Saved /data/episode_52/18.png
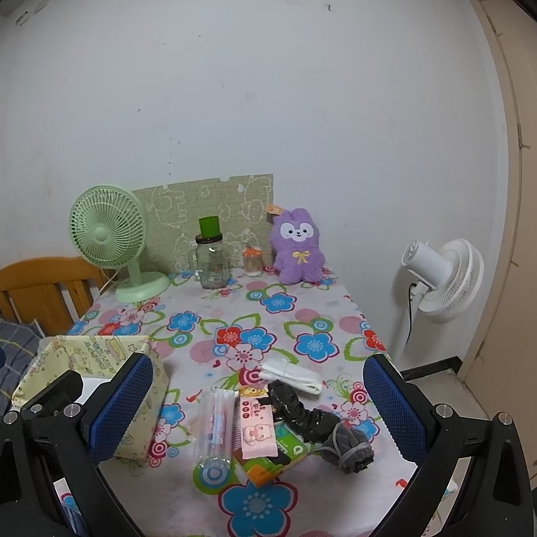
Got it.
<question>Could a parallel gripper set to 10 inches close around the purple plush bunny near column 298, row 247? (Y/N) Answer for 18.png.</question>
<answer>Y</answer>
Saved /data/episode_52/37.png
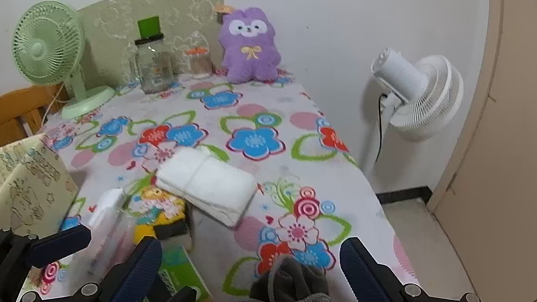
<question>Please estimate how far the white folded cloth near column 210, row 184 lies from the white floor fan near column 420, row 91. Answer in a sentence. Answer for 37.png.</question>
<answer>They're about 24.3 inches apart.</answer>
